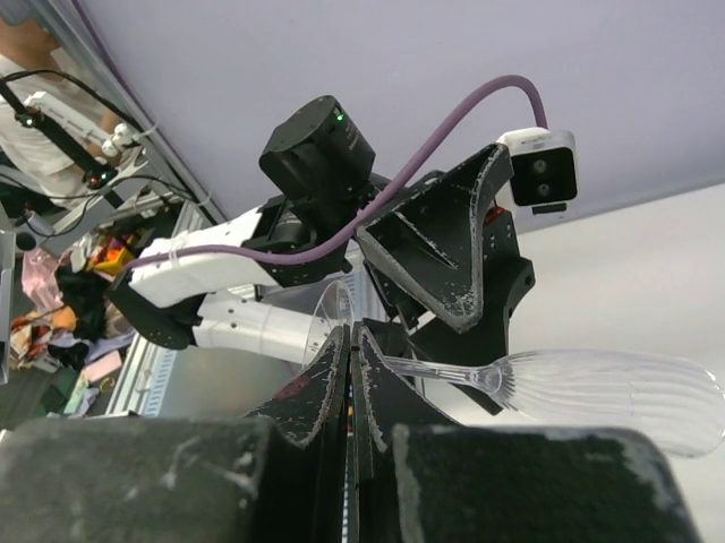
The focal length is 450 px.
point <233, 55> z distance from camera ... 57.8 cm
which nearer point <711, 147> vs point <67, 389> ... point <711, 147>
d(point <628, 131>, point <27, 352>) ... 253.0 cm
point <628, 131> camera distance ... 67.2 cm
depth of point <60, 367> ... 218.1 cm
